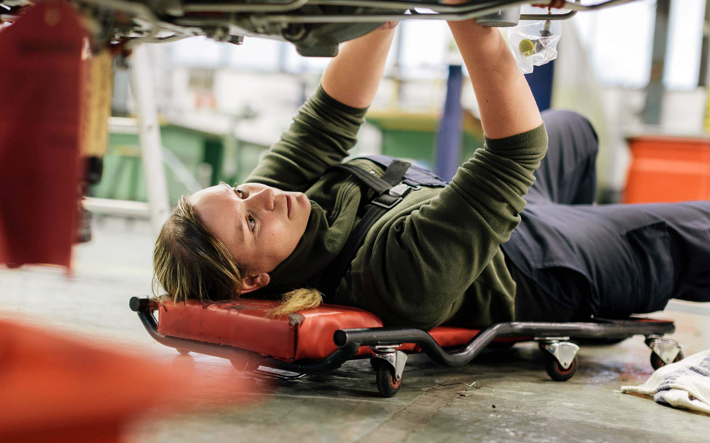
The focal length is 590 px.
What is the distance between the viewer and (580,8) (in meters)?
0.86

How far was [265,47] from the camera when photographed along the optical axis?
8094 millimetres

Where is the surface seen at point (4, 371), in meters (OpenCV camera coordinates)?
(-0.61, 0.26, 1.03)

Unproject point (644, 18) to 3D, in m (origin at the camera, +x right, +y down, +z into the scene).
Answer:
(3.36, -2.36, 6.82)

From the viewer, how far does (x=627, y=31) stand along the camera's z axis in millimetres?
7172

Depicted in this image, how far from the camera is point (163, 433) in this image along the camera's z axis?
2.68 ft

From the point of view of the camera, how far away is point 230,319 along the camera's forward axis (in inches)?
43.5

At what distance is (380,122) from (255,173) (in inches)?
213

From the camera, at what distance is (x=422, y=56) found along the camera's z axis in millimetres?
7566

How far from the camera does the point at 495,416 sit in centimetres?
100

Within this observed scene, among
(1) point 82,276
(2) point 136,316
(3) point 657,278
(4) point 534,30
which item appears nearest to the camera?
(4) point 534,30

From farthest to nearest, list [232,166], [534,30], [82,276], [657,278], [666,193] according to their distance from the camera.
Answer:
1. [232,166]
2. [666,193]
3. [82,276]
4. [657,278]
5. [534,30]

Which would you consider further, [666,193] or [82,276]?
[666,193]

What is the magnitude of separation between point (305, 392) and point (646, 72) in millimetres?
7173

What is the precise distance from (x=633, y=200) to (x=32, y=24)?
5.11m

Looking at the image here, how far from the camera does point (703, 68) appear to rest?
651 cm

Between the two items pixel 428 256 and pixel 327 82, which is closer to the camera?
pixel 428 256

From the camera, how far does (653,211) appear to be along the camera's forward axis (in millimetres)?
1514

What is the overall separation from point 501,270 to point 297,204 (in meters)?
0.48

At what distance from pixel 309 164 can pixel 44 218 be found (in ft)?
2.78

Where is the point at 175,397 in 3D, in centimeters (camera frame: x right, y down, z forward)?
(-31, 30, 100)

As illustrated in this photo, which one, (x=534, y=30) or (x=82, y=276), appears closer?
(x=534, y=30)

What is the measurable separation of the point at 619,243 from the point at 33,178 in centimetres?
129
